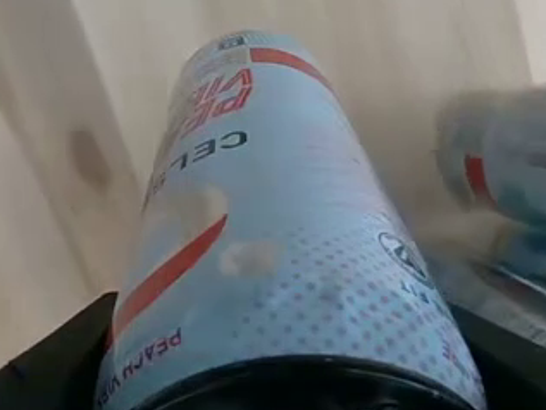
- Does the camera see the spot at x=257, y=62 from a shorter distance than the white can at x=273, y=255?
a. No b. Yes
- a.
- Does the camera see the spot at x=252, y=212 from a shorter distance than the spot at x=371, y=2?
a. Yes b. No
- a.
- Does the camera see the spot at x=200, y=128 from a shorter distance than the spot at x=348, y=369?
a. No b. Yes
- a.
- Does the camera see the spot at x=150, y=61 from a shorter distance than the spot at x=384, y=386?
a. Yes b. No
- b.
